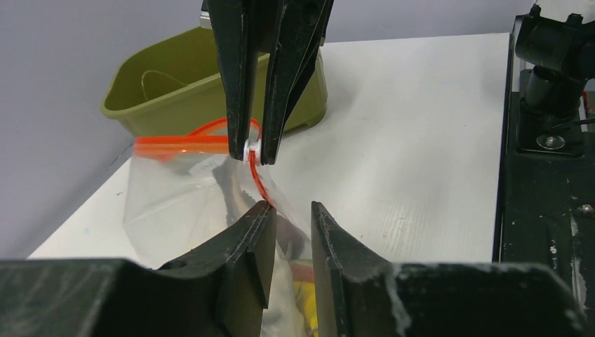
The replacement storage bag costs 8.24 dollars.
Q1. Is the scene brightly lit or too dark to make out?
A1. Brightly lit enough to see clearly.

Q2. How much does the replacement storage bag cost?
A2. The replacement storage bag costs 8.24 dollars.

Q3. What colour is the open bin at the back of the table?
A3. The bin is olive green.

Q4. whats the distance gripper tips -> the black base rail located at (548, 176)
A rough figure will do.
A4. 383 mm

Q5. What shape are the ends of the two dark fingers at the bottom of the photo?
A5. They taper to narrow, pointed tips.

